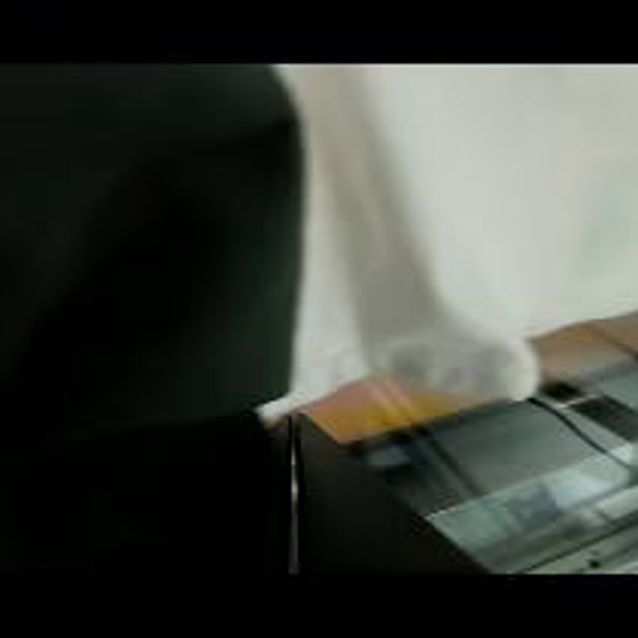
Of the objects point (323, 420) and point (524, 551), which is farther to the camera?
point (524, 551)

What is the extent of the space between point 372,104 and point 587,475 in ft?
0.896

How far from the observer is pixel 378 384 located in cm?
28.9

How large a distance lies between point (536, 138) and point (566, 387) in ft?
0.533

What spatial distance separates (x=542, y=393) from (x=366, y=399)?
10.4 cm

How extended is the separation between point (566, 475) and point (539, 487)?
0.018m

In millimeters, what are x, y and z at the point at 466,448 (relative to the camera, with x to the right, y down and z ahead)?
(67, 59, 336)

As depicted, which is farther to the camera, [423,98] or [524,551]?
[524,551]

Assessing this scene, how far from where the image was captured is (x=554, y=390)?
0.352m

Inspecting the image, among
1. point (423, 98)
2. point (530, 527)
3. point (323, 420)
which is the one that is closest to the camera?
point (423, 98)

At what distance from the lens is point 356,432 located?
0.299 metres

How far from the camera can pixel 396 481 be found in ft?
1.060

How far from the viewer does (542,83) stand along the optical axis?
220 mm

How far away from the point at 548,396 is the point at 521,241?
0.126 meters

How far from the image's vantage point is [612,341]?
1.171 ft

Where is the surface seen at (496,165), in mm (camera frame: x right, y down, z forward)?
(55, -47, 229)

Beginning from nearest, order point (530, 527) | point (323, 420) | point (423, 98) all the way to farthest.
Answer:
point (423, 98)
point (323, 420)
point (530, 527)

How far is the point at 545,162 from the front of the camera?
0.772 feet

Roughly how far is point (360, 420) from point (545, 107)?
0.137m

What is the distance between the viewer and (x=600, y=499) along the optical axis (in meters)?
0.421

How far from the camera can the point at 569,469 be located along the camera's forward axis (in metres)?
0.382

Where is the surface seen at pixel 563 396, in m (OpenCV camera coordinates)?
(0.118, 0.037, 0.356)
